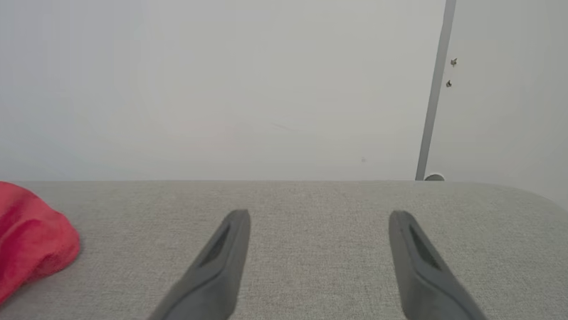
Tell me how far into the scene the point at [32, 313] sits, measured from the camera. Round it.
25 cm
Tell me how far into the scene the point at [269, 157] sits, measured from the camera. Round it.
62 cm
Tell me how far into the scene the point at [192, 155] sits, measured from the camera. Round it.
61 cm
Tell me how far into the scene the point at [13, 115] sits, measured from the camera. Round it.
59 cm
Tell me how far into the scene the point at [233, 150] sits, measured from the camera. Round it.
61 cm
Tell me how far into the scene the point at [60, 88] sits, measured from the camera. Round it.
57 cm
